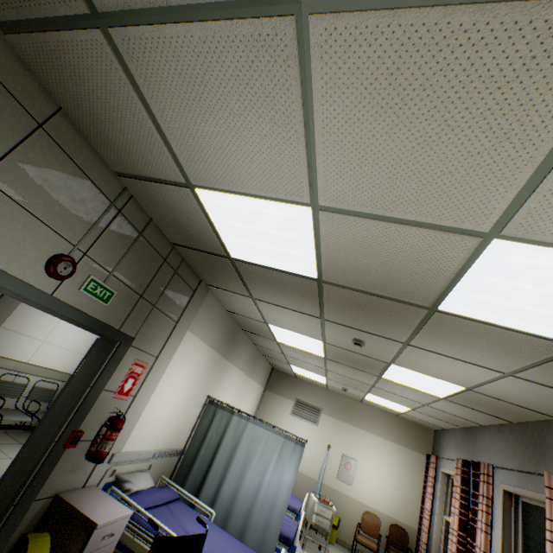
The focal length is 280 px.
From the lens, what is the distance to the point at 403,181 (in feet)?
4.67

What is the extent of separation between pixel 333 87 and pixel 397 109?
281 mm

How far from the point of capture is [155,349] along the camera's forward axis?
3.44 meters

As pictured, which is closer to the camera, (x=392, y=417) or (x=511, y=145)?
(x=511, y=145)

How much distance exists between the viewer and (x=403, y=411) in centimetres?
696

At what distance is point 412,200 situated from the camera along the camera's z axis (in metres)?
1.50

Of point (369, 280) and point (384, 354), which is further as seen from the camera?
point (384, 354)

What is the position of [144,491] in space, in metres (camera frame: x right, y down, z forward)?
(-1.56, 2.54, 3.27)

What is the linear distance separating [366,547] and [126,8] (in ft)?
29.7

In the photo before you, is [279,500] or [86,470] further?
[279,500]

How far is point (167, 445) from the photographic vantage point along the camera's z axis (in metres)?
4.23

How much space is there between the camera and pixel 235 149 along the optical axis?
1.66 m

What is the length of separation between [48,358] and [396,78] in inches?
277

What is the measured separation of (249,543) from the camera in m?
3.79

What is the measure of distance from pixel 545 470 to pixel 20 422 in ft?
27.6

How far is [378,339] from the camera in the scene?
11.1 feet

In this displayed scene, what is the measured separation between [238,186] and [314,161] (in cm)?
62

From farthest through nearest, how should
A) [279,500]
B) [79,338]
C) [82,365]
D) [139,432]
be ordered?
[79,338], [279,500], [139,432], [82,365]

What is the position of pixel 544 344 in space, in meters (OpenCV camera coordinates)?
(2.11, 0.53, 2.18)

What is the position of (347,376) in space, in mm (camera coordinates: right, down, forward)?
(1509, 2112, 5852)

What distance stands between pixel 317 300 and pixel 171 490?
320 centimetres

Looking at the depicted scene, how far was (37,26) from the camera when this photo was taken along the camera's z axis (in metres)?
1.46

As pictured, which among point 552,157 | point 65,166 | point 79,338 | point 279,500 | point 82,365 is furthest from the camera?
point 79,338
